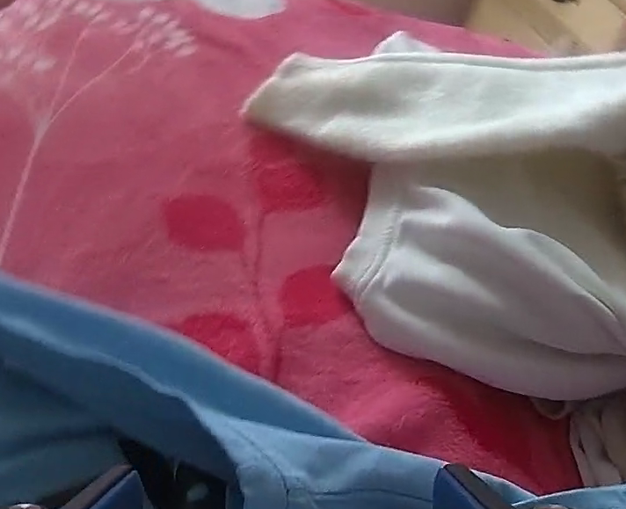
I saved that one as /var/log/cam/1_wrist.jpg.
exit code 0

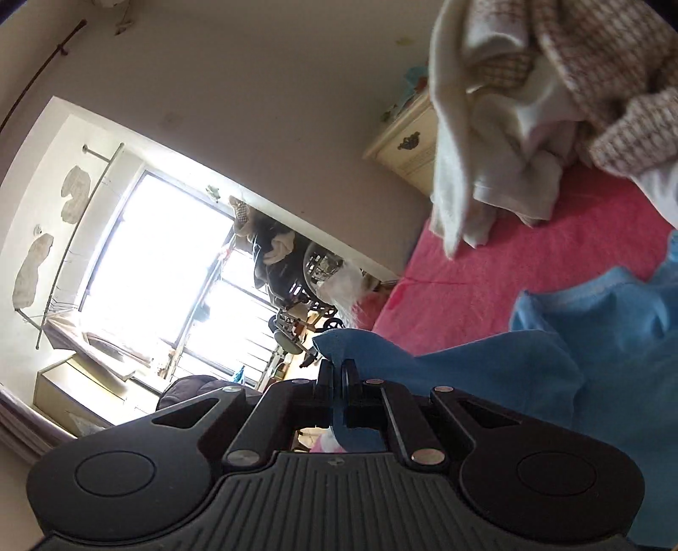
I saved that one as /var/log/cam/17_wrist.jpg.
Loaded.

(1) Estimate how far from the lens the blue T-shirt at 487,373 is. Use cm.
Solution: around 15.4 cm
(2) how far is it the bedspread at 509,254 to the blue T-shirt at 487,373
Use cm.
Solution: around 18.3 cm
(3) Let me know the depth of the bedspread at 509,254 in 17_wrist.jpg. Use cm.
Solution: around 28.9 cm
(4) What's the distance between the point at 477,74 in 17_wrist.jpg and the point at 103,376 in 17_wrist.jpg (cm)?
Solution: around 256.6 cm
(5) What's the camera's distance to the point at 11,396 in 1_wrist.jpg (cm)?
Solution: around 24.2 cm
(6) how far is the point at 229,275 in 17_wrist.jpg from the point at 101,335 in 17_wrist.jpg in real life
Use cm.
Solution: around 135.5 cm
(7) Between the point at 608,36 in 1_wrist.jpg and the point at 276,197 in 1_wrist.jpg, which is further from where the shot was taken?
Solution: the point at 608,36 in 1_wrist.jpg
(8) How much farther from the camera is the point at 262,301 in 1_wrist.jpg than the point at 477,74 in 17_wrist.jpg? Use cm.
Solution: 11.1 cm
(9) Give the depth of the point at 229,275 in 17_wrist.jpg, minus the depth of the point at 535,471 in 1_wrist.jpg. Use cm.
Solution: 256.0 cm
